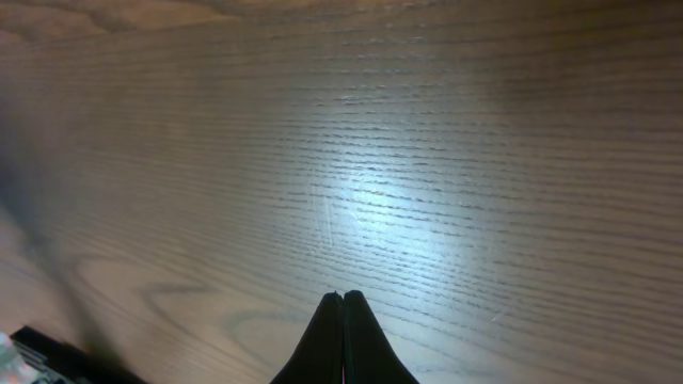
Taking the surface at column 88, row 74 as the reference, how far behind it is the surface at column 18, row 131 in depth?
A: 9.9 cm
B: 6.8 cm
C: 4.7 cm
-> B
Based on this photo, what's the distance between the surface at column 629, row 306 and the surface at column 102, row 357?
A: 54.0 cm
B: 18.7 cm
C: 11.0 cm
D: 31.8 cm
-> A
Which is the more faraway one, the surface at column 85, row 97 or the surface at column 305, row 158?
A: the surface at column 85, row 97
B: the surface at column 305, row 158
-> A
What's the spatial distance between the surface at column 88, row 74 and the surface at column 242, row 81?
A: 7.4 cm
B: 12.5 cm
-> B
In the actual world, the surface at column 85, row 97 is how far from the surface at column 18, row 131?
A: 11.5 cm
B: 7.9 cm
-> A
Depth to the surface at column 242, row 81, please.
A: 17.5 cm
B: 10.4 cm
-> A
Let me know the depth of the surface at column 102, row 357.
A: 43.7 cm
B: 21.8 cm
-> A
